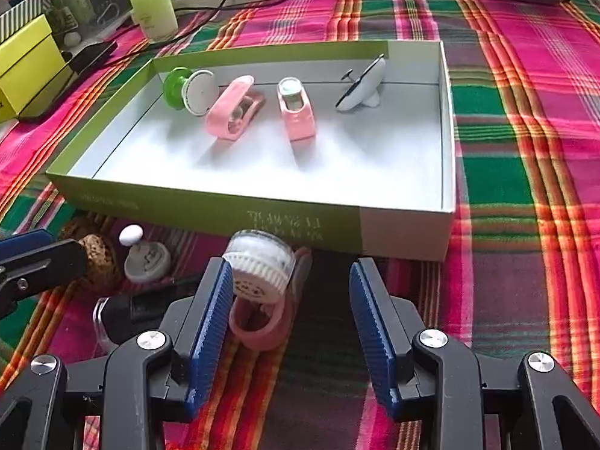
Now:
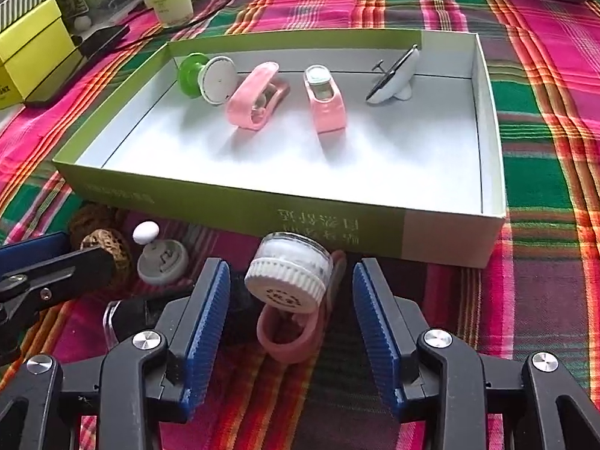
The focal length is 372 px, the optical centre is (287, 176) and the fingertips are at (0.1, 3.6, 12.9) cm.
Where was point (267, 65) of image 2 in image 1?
[243, 79]
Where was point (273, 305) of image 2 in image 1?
[242, 296]
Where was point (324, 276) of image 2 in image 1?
[286, 268]
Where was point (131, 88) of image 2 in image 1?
[118, 103]
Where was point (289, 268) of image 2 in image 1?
[253, 261]
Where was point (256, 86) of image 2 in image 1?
[233, 99]
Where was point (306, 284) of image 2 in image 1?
[269, 275]
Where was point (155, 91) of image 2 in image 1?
[142, 105]
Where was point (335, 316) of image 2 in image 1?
[303, 307]
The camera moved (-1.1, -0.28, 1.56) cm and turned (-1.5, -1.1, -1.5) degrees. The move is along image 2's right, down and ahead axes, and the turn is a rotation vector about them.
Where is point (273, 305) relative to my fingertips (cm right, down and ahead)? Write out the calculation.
In image 1: (242, 296)
Lens distortion: small
Without the rotation = (242, 296) rotated by (1.5, 1.1, 1.5) degrees = (247, 284)
Parallax in x = 247 - 273 = -26 px
Pixels from centre = 247 - 287 = -40 px
Depth = (focal length * move right - pixels from centre * move ahead) / parallax = (372 * (-1.1) - (-40) * 1.56) / (-26) = (-409.2 - (-62.4)) / (-26) = -346.8 / (-26) = 13.3 cm
Right of the camera: about -0.5 cm
Down from the camera: about 4.8 cm
From the fingertips = (right, down, depth) - fingertips = (-0.5, 4.8, 13.3) - (0.1, 3.6, 12.9) = (-0.6, 1.2, 0.4) cm
Between the fingers? maybe
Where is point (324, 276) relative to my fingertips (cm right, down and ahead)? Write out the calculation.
In image 1: (286, 268)
Lens distortion: small
Without the rotation = (286, 268) rotated by (1.5, 1.1, 1.5) degrees = (291, 258)
Parallax in x = 291 - 324 = -33 px
Pixels from centre = 291 - 287 = 4 px
Depth = (focal length * move right - pixels from centre * move ahead) / parallax = (372 * (-1.1) - 4 * 1.56) / (-33) = (-409.2 - 6.24) / (-33) = -415.44 / (-33) = 12.6 cm
Right of the camera = (x - centre x) * depth / focal length = (324 - 287) * 12.6 / 372 = 1.3 cm
Down from the camera = (y - centre y) * depth / focal length = (276 - 176) * 12.6 / 372 = 3.4 cm
From the fingertips = (right, down, depth) - fingertips = (1.3, 3.4, 12.6) - (0.1, 3.6, 12.9) = (1.2, -0.2, -0.3) cm
Between the fingers? yes
